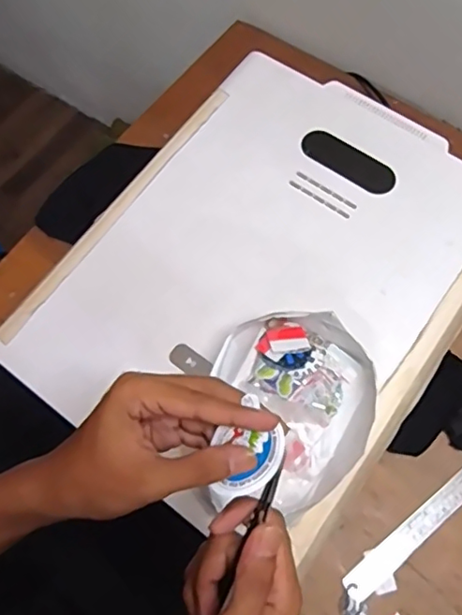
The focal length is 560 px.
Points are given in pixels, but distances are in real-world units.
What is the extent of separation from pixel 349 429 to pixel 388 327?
12.0cm

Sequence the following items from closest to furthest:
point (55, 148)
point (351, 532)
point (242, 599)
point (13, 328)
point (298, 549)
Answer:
point (242, 599)
point (298, 549)
point (13, 328)
point (351, 532)
point (55, 148)

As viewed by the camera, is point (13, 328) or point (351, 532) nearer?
point (13, 328)

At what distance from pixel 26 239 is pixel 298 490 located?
54.2cm

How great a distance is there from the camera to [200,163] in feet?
2.186

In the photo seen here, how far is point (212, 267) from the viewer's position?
646 mm

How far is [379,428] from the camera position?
56.2 cm

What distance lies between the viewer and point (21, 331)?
61.9cm

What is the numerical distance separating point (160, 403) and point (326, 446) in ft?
0.874

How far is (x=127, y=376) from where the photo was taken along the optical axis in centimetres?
35.5

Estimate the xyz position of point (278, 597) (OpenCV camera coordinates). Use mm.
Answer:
(29, 173, 346)

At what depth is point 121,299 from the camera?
64.2cm

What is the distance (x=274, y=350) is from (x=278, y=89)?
0.350 m

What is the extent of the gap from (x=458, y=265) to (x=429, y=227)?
53 mm

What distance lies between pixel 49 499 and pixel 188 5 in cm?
175.3

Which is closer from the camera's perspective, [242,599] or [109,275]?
[242,599]

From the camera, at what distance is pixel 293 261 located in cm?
64.0

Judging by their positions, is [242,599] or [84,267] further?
[84,267]

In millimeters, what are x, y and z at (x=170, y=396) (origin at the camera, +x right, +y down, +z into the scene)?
(-37, 54, 345)

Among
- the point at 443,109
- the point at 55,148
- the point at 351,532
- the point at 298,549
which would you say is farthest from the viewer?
the point at 55,148

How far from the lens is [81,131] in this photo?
1.942 metres

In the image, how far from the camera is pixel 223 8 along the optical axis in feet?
5.727

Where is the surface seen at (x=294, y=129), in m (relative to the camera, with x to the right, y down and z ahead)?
(0.079, -0.221, 0.676)
